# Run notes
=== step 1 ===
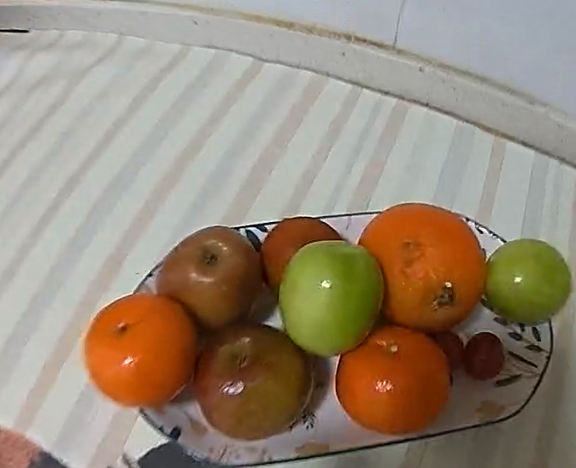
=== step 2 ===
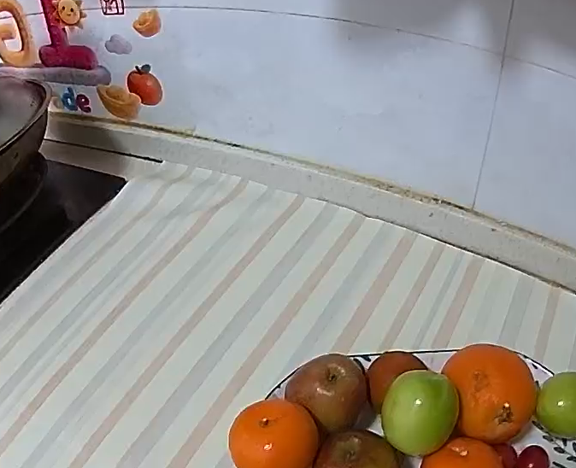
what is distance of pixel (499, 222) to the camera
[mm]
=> 545 millimeters
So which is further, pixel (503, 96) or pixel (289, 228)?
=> pixel (289, 228)
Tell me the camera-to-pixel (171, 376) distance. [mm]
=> 460 millimeters
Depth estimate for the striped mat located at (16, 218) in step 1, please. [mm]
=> 392 millimeters
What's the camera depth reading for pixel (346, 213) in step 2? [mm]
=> 626 millimeters
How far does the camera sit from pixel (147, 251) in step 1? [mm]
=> 375 millimeters
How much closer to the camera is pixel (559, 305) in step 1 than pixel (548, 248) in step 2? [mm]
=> 217 millimeters
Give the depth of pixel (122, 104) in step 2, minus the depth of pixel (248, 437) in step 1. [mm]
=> 463 millimeters
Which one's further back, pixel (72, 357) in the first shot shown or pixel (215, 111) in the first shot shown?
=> pixel (215, 111) in the first shot shown
